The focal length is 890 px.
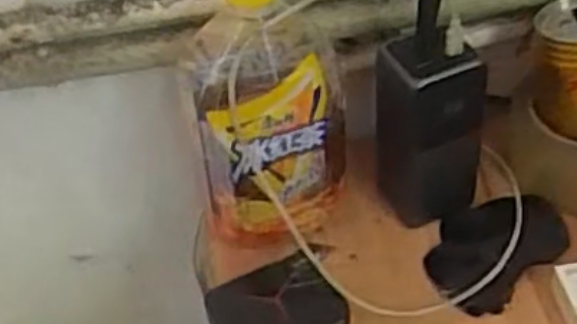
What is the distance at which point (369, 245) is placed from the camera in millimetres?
597

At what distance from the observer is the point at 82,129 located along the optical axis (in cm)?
64.7

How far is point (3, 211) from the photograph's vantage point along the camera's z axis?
720 millimetres

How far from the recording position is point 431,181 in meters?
0.659

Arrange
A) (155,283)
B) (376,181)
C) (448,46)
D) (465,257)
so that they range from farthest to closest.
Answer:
(155,283), (376,181), (465,257), (448,46)

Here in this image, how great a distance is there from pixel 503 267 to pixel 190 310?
0.311 meters

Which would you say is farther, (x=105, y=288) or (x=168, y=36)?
(x=105, y=288)

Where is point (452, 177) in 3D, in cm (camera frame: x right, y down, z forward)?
(12.1, 1.1, 65.4)

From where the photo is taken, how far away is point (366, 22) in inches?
23.14

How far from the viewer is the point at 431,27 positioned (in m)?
0.547

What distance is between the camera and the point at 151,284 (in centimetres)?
76.8

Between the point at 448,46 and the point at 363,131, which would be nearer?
the point at 448,46

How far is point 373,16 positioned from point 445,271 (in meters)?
0.174

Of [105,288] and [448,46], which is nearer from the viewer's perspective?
[448,46]

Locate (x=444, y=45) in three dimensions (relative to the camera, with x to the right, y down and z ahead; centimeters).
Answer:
(9.3, -7.0, 53.0)

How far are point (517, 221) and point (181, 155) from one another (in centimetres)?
24.5

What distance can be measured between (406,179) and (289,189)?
0.437 feet

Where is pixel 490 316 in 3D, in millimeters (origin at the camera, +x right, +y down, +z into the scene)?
(125, 95, 555)

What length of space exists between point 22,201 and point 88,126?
11.1cm

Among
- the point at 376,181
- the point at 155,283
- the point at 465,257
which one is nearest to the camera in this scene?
the point at 465,257

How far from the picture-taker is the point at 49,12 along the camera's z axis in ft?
1.801

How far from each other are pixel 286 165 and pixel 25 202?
10.60 inches

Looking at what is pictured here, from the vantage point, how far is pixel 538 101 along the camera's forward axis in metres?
0.638
